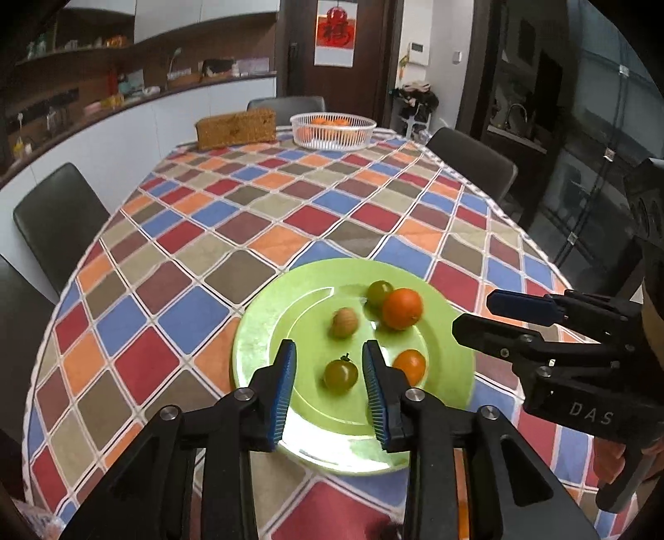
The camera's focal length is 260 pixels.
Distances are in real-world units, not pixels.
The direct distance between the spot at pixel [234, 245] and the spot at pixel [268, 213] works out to 9.2 centimetres.
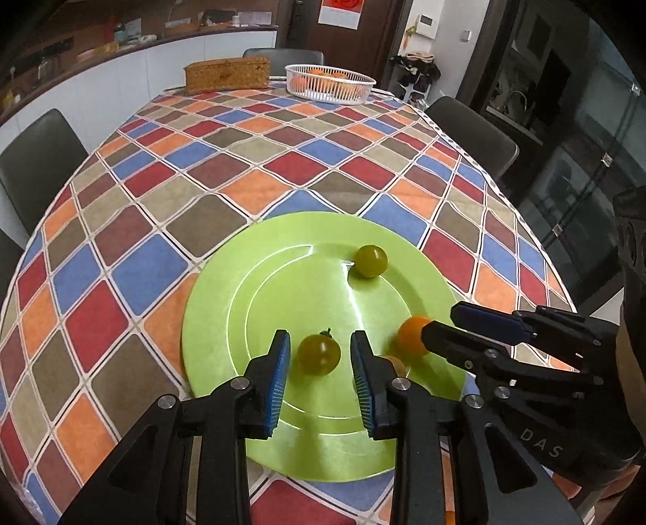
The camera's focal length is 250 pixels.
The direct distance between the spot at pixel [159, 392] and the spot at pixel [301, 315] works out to 12.6 centimetres.
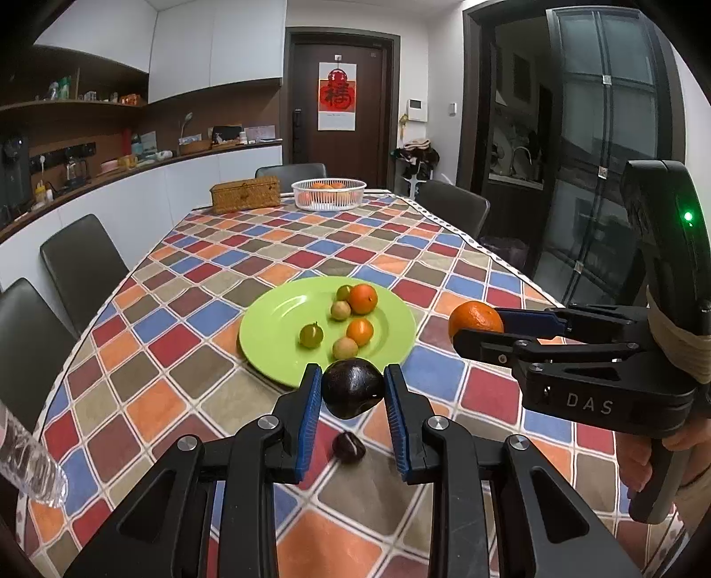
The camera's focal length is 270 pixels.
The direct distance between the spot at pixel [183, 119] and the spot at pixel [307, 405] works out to 243.9 centimetres.
